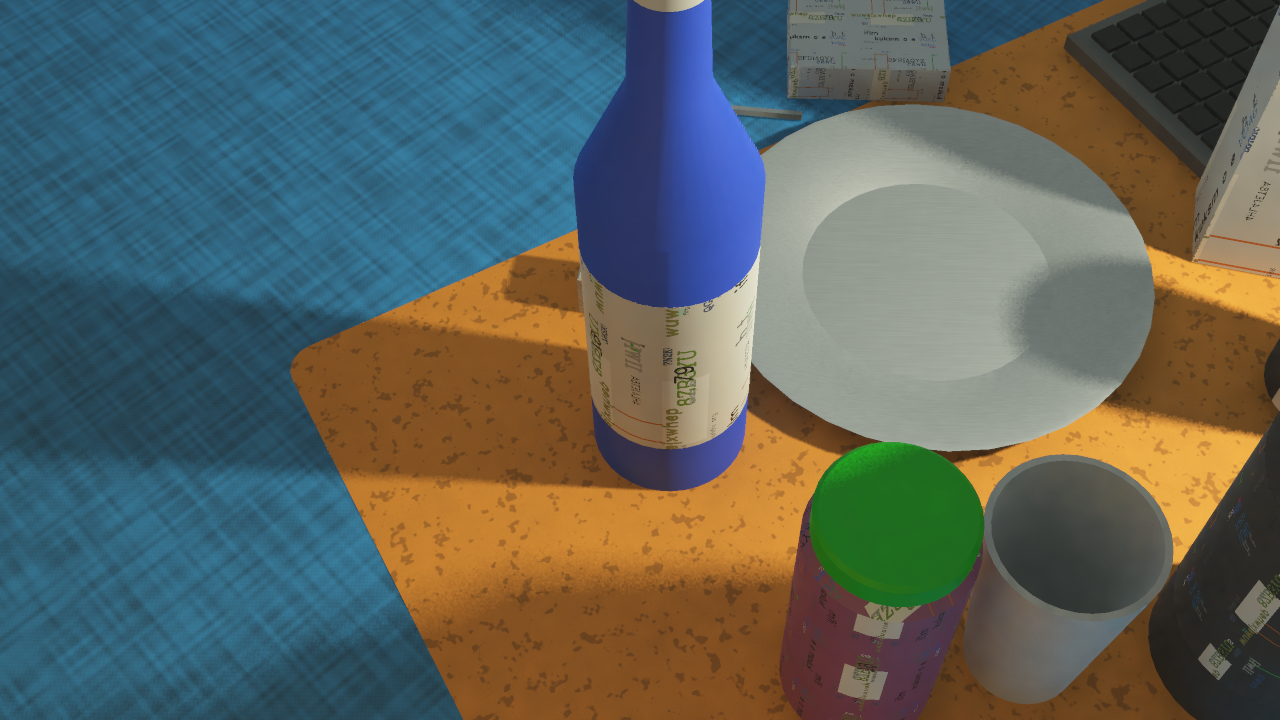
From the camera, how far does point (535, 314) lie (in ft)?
2.489

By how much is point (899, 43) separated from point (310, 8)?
36.5 cm

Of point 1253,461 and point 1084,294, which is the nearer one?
point 1253,461

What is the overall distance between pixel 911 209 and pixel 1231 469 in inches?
8.47

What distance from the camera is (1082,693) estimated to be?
63.5 centimetres

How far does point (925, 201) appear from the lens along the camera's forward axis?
79.3 cm

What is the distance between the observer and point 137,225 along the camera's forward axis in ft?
2.620

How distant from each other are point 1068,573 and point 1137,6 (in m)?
0.404

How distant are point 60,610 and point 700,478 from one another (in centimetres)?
30.6

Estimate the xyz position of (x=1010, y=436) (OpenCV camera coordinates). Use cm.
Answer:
(17.9, 3.7, 69.2)

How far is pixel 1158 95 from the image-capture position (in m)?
0.817

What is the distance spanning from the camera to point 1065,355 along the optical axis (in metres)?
0.725

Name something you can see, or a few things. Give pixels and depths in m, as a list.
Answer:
- cup [1067, 562]: 0.622 m
- box [867, 50]: 0.829 m

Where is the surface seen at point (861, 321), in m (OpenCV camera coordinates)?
(0.116, -0.020, 0.747)

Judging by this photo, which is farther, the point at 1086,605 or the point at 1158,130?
the point at 1158,130

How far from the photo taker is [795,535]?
0.682 m

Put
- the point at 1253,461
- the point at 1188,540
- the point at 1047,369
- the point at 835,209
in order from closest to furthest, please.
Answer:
the point at 1253,461 < the point at 1188,540 < the point at 1047,369 < the point at 835,209

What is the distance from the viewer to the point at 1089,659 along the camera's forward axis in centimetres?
58.6
